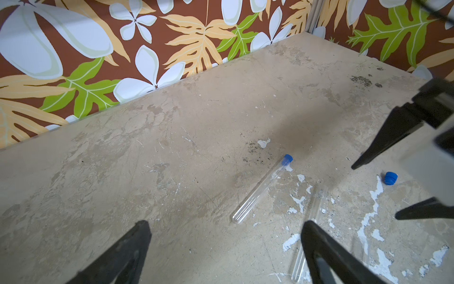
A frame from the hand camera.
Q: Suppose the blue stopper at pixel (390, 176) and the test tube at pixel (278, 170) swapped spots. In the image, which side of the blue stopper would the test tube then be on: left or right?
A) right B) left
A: A) right
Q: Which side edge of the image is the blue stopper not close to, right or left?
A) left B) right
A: A) left
